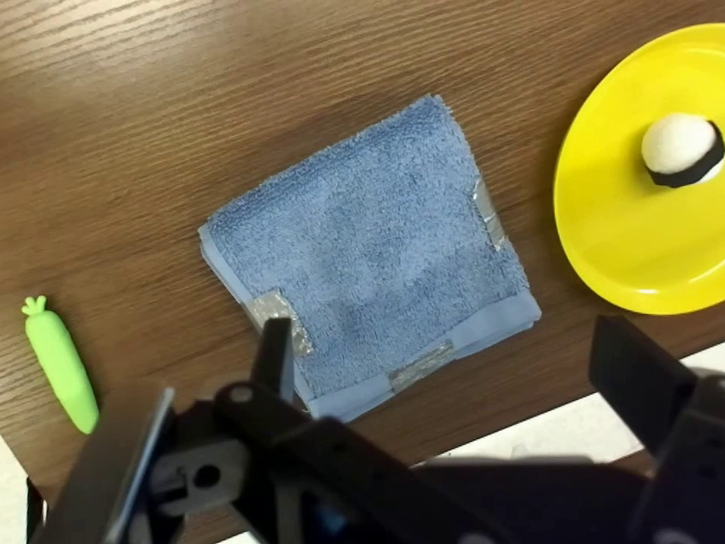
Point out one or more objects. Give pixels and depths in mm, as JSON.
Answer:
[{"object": "towel", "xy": [371, 258], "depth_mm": 342}, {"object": "black-banded white ball", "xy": [680, 146], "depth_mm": 323}, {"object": "yellow dish", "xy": [621, 219], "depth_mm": 370}]

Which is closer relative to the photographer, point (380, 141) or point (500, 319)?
point (380, 141)

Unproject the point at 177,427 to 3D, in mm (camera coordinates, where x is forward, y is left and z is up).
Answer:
(110, 37, -31)

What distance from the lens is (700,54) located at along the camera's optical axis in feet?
1.120

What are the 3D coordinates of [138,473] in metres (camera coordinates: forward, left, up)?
(0.089, 0.036, -0.033)

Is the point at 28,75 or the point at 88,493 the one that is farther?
the point at 28,75

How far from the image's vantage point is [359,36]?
32.3 centimetres

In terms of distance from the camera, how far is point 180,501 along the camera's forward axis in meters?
0.111

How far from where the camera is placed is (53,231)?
332 millimetres

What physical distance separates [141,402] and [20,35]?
287 millimetres

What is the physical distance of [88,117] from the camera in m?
0.316

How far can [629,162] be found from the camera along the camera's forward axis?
1.176ft

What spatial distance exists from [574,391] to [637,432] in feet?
0.980

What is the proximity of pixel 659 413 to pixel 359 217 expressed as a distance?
225mm

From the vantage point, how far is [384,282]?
1.140 ft

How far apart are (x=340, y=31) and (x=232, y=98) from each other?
7.4cm

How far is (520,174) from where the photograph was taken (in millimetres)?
360

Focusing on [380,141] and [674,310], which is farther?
[674,310]
